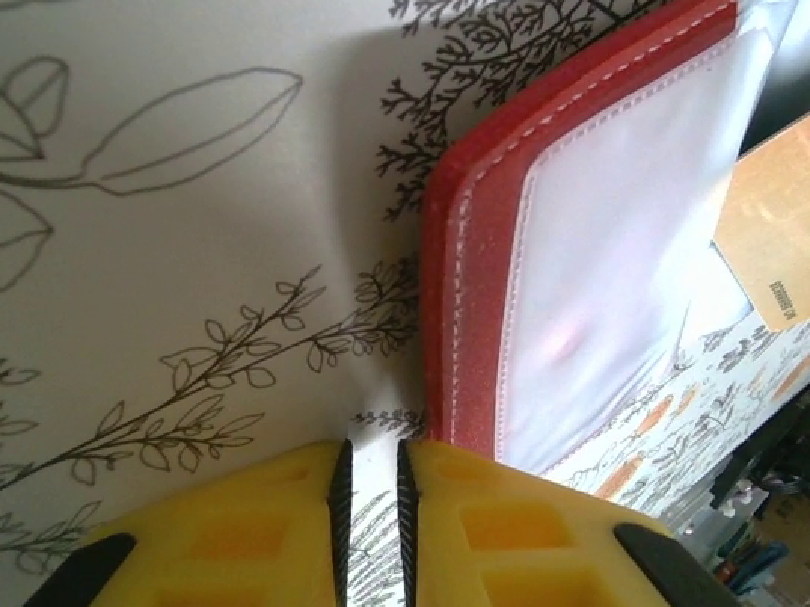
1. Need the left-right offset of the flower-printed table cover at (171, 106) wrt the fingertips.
Roughly 18 millimetres to the left for the flower-printed table cover at (171, 106).
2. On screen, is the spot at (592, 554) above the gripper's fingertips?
No.
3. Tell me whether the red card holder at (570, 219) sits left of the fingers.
no
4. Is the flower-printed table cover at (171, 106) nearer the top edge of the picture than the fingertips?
Yes.
